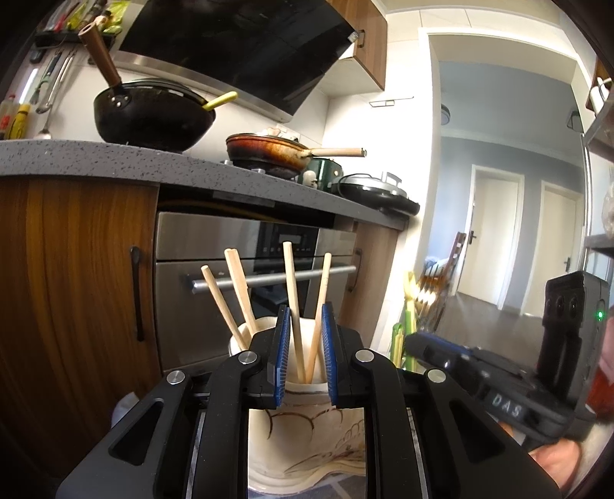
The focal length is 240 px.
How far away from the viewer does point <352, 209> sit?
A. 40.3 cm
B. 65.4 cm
B
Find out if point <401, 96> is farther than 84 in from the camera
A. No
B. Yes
A
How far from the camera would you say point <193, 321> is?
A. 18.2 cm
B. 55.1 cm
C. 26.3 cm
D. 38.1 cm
D
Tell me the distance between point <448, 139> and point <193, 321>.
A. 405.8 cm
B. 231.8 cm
A
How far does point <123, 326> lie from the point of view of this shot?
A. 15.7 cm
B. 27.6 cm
B
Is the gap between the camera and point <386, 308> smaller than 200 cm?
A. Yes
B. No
A
